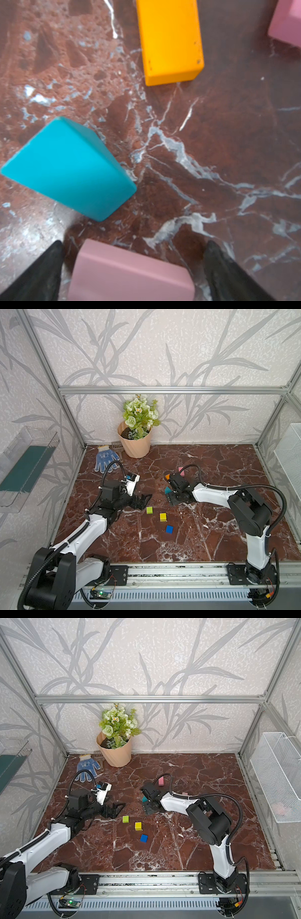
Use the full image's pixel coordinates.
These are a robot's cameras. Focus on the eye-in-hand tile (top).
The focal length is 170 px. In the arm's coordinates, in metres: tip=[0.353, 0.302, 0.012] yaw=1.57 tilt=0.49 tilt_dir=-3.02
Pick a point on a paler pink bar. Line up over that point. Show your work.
Paler pink bar: at (131, 273)
Where the gripper would land: (130, 248)
Error right in the picture ≈ 0.002 m
Error up in the picture ≈ -0.008 m
Picture right, in the arm's axes = (cos(yaw), sin(yaw)) = (cos(1.57), sin(1.57)) = (0.001, 1.000)
Picture up, in the arm's axes = (-sin(yaw), cos(yaw)) = (-1.000, 0.001)
Move = error right × picture right + error up × picture up = 0.002 × (0.001, 1.000) + (-0.008) × (-1.000, 0.001) = (0.008, 0.002) m
Target = tip + move = (0.353, 0.302) + (0.008, 0.002) = (0.361, 0.304) m
Length of the move = √(0.008² + 0.002²) = 0.008 m
Lined up before moving (within 0.02 m)? 0.008 < 0.02, so yes
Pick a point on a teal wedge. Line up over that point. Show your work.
Teal wedge: at (69, 169)
Where the gripper would land: (130, 248)
Error right in the picture ≈ -0.024 m
Error up in the picture ≈ 0.042 m
Picture right, in the arm's axes = (cos(yaw), sin(yaw)) = (cos(1.57), sin(1.57)) = (0.001, 1.000)
Picture up, in the arm's axes = (-sin(yaw), cos(yaw)) = (-1.000, 0.001)
Move = error right × picture right + error up × picture up = -0.024 × (0.001, 1.000) + 0.042 × (-1.000, 0.001) = (-0.042, -0.024) m
Target = tip + move = (0.353, 0.302) + (-0.042, -0.024) = (0.311, 0.278) m
Length of the move = √((-0.042)² + (-0.024)²) = 0.048 m
Lined up before moving (within 0.02 m)? 0.048 ≥ 0.02, so no
